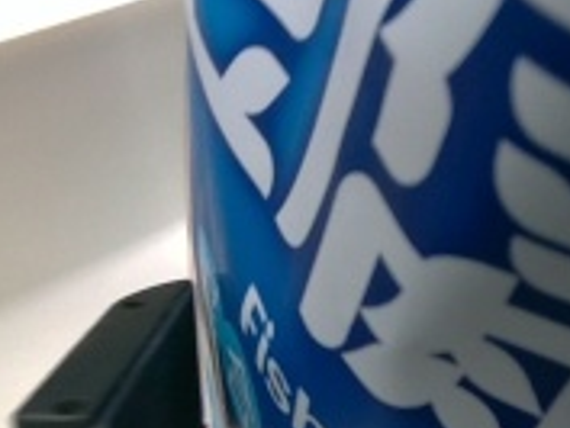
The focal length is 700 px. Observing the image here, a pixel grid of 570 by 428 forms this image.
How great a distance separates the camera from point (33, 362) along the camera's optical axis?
0.21 meters

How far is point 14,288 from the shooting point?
21.4 centimetres

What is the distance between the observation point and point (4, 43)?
174 millimetres

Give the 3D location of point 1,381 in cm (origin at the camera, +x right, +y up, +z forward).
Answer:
(-7.9, -4.8, 20.3)

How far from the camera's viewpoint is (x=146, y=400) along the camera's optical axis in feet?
0.26

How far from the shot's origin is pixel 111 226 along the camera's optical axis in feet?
0.72

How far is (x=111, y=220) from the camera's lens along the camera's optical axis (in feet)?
0.72

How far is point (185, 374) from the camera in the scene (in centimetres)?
9.1

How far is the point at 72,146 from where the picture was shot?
198 millimetres

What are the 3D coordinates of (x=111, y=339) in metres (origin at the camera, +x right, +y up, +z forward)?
(-0.021, -0.015, 0.087)

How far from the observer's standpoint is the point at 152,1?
188mm

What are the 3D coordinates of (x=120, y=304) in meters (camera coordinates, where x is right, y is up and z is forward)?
(-0.022, -0.012, 0.097)
